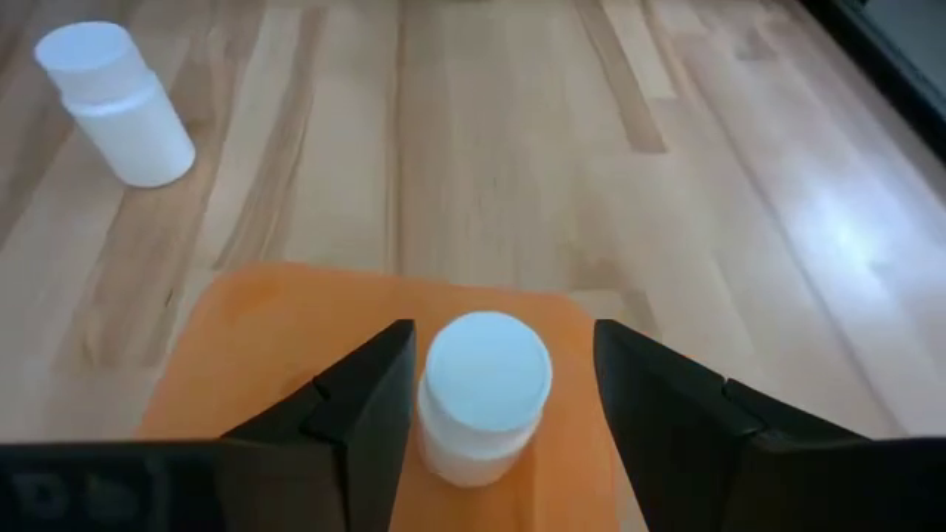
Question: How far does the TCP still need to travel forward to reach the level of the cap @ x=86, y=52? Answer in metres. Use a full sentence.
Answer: The axial distance from the jaws to the cap @ x=86, y=52 is 0.126m.

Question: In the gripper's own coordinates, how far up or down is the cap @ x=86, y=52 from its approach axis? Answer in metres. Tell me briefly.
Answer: It's 0.070m up in the gripper's frame.

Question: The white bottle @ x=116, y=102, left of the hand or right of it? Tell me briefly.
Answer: Measured against the claw, the white bottle @ x=116, y=102 lies left.

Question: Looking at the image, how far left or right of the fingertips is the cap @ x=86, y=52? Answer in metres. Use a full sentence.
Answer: With respect to the gripper tips, the lateral displacement of the cap @ x=86, y=52 is 0.174m left.

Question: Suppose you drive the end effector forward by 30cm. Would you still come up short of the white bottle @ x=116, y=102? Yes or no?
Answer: No

